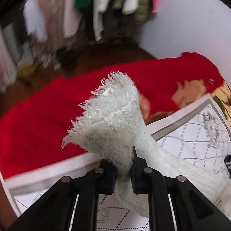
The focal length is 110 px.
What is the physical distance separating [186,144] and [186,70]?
0.322m

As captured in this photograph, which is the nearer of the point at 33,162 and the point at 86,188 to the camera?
the point at 86,188

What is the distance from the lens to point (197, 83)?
336 millimetres

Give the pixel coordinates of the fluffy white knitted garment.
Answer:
(114,124)

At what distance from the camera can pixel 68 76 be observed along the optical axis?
83.7cm

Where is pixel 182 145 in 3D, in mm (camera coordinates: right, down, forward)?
(155, 70, 213)

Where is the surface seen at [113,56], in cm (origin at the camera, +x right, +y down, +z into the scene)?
(-3.8, -65.2, 107.7)

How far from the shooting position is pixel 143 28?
103.4 centimetres

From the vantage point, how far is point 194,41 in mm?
646

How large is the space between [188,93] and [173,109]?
0.111 metres

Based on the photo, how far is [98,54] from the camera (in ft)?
3.496

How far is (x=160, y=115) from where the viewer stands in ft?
0.806

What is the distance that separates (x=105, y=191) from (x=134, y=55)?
136.3 cm

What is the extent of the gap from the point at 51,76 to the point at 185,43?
1.310 metres

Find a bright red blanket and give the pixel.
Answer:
(50,110)

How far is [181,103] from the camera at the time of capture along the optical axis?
274 mm

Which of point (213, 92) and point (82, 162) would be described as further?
point (213, 92)

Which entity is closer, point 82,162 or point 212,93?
point 82,162

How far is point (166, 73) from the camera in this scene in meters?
0.319
